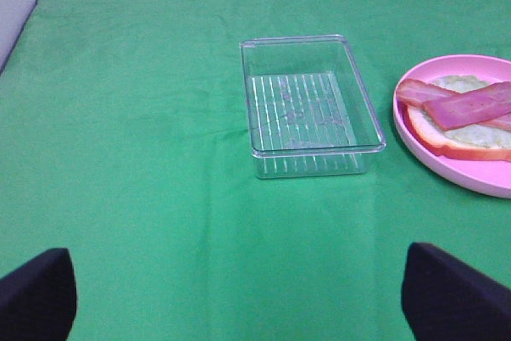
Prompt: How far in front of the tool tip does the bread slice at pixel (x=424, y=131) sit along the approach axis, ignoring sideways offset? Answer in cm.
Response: Close to 33.5 cm.

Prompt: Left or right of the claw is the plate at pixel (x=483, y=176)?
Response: right

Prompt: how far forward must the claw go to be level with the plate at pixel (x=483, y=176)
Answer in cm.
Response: I'd say 30.1 cm.

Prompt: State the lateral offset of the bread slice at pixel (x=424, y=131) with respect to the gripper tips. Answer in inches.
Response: Close to 8.2 in right.

